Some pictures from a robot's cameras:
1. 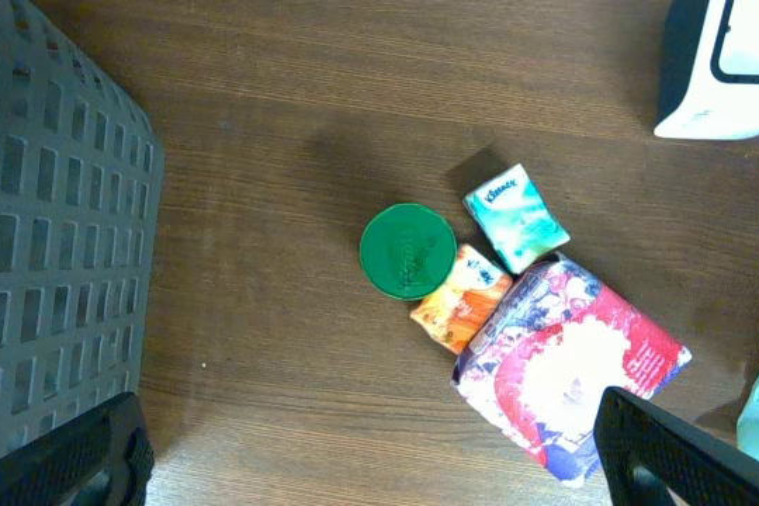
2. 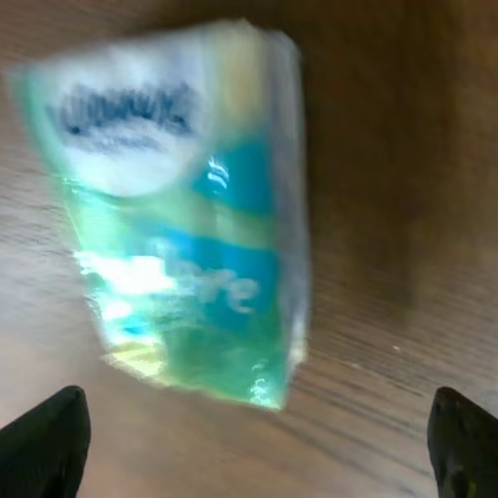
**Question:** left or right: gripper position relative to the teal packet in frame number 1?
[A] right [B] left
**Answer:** B

